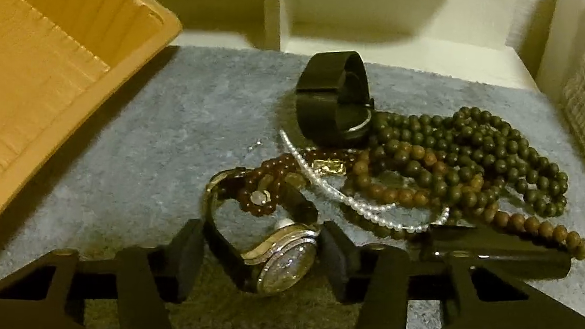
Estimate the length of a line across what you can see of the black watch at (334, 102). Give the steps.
Physical span ≈ 5.3 cm
Endpoints: (334, 52), (334, 147)
Span in pixels = 147 - 52 = 95 px
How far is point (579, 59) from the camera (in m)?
0.28
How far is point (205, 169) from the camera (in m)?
0.22
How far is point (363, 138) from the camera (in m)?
0.21
